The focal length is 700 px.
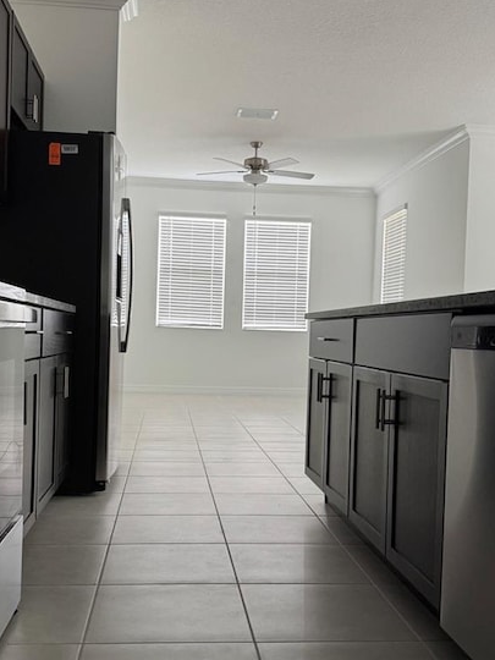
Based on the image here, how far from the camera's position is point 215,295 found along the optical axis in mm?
9063

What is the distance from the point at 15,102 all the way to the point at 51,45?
0.84 metres

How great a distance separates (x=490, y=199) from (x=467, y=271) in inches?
26.8

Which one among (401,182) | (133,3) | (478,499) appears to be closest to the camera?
(478,499)

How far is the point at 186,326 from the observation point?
29.5 feet

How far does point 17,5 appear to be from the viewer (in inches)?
156

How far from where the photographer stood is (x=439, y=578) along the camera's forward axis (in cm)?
180

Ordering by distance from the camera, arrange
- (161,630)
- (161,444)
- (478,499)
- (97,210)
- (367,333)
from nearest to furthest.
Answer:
1. (478,499)
2. (161,630)
3. (367,333)
4. (97,210)
5. (161,444)

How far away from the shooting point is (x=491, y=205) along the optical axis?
6.43 metres

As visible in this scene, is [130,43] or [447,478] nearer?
[447,478]

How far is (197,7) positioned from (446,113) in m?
2.77

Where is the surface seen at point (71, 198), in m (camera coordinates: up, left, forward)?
(0.64, 0.86, 3.42)

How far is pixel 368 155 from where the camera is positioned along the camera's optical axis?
7571 mm

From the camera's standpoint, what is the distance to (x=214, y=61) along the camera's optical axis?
5.02 meters

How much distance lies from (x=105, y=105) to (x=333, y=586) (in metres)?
2.94

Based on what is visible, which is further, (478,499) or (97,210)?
(97,210)

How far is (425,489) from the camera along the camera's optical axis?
1.94 meters

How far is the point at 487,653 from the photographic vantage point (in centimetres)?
150

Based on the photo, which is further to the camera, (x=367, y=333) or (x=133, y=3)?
(x=133, y=3)

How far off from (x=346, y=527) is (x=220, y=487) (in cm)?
90

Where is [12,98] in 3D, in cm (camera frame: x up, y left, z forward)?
(108, 109, 327)

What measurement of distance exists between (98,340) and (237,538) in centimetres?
126

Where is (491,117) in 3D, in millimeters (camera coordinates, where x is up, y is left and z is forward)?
(1827, -2105, 6138)
